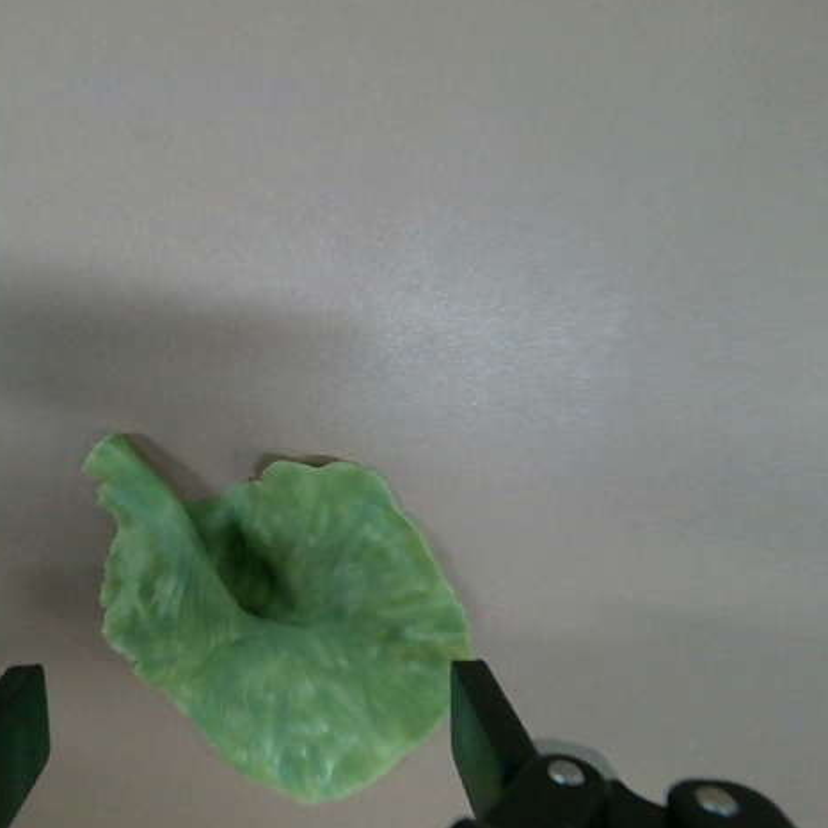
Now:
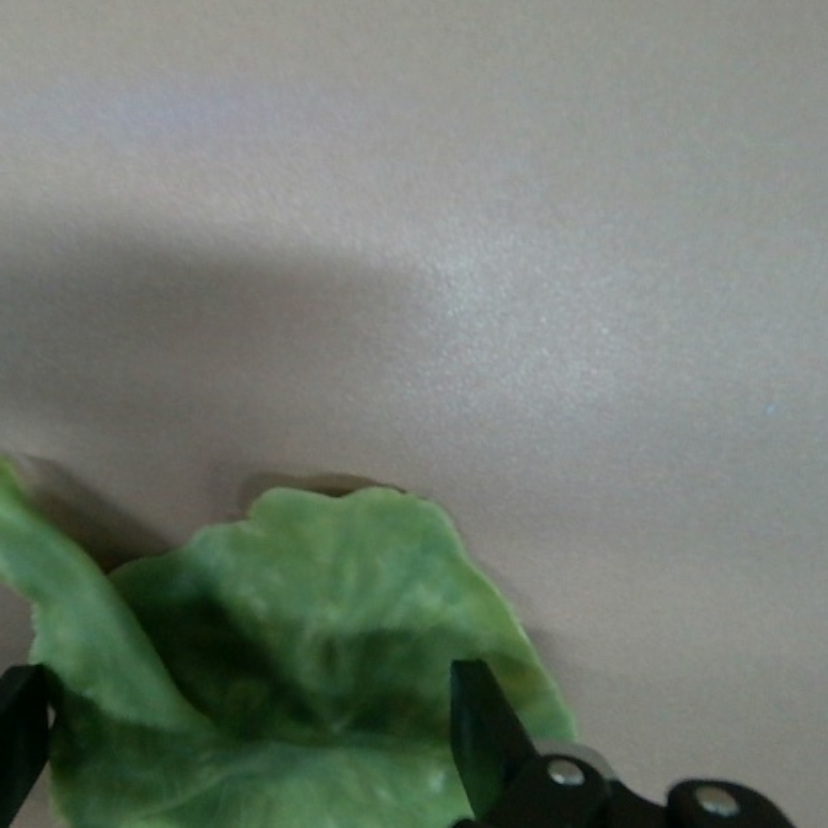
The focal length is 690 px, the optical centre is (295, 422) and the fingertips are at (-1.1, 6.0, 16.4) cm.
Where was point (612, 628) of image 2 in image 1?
[490, 553]
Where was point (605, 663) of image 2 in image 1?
[487, 576]
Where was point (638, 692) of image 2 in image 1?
[509, 595]
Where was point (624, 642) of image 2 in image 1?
[499, 562]
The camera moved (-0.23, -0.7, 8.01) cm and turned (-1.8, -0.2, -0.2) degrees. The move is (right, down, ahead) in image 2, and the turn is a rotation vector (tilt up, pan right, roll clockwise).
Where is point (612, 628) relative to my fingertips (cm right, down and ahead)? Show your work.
Same point in image 1: (490, 553)
Lens distortion: small
With the camera's turn undone = (490, 553) rotated by (1.8, 0.2, 0.2) degrees = (491, 531)
Disparity in x = 491 - 612 = -121 px
Pixels from centre = 491 - 295 = 196 px
Depth = (focal length * move right - pixels from centre * move ahead) / disparity = (690 * (-0.23) - 196 * 8.01) / (-121) = (-158.7 - 1569.96) / (-121) = -1728.66 / (-121) = 14.3 cm
Right of the camera = (x - centre x) * depth / focal length = (612 - 295) * 14.3 / 690 = 6.6 cm
Down from the camera = (y - centre y) * depth / focal length = (628 - 422) * 14.3 / 690 = 4.3 cm
Offset = (right, down, depth) - fingertips = (6.6, 4.3, 14.3) - (-1.1, 6.0, 16.4) = (7.7, -1.7, -2.1) cm
Would closing now pinch that exact spot? no
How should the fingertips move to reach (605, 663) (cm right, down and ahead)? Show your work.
Same point in image 1: (487, 576)
Lens distortion: small
With the camera's turn undone = (487, 576) rotated by (1.8, 0.2, 0.2) degrees = (488, 554)
Disparity in x = 488 - 605 = -117 px
Pixels from centre = 488 - 295 = 193 px
Depth = (focal length * move right - pixels from centre * move ahead) / disparity = (690 * (-0.23) - 193 * 8.01) / (-117) = (-158.7 - 1545.93) / (-117) = -1704.63 / (-117) = 14.6 cm
Right of the camera = (x - centre x) * depth / focal length = (605 - 295) * 14.6 / 690 = 6.6 cm
Down from the camera = (y - centre y) * depth / focal length = (663 - 422) * 14.6 / 690 = 5.1 cm
Offset = (right, down, depth) - fingertips = (6.6, 5.1, 14.6) - (-1.1, 6.0, 16.4) = (7.7, -0.9, -1.8) cm
Would closing now pinch that exact spot? no
